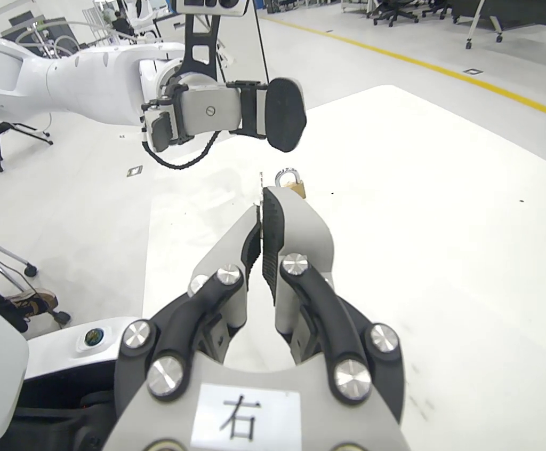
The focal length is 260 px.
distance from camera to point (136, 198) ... 1.99 m.
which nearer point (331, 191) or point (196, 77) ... Point (196, 77).
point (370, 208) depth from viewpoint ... 0.36 m.
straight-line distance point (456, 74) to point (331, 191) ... 2.66 m.
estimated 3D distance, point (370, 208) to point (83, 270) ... 1.88 m.
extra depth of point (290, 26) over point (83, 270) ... 3.16 m.
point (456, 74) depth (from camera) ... 2.17 m.
